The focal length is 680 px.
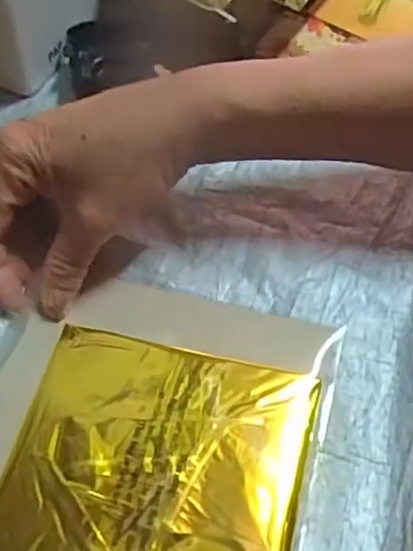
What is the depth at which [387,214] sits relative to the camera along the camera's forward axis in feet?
1.294

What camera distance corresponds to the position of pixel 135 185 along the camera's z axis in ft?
1.053

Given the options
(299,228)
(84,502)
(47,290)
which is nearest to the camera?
(84,502)

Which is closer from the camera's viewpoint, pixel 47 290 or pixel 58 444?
pixel 58 444

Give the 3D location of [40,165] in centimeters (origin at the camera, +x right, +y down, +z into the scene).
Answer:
(-7.8, -5.2, 31.6)

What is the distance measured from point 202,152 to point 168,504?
0.166m

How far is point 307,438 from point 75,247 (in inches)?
5.78

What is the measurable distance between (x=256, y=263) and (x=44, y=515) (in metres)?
0.170

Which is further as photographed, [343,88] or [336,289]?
[336,289]

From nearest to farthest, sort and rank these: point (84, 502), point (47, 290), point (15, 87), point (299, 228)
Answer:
point (84, 502), point (47, 290), point (299, 228), point (15, 87)

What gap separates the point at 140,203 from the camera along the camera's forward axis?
0.326 meters

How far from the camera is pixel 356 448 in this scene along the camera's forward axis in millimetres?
324

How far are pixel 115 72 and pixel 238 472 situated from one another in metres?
0.274

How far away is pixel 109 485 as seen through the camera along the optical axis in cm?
30.9

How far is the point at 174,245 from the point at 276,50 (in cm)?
16.4

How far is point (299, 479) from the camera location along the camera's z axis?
31.3cm

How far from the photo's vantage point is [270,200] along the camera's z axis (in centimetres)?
39.8

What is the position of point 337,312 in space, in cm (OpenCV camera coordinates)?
(6.9, 2.0, 35.9)

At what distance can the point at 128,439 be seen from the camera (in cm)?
31.9

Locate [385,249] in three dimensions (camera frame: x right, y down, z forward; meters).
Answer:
(0.100, -0.014, 0.381)

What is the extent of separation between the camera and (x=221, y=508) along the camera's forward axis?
0.305m

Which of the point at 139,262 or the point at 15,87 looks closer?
the point at 139,262
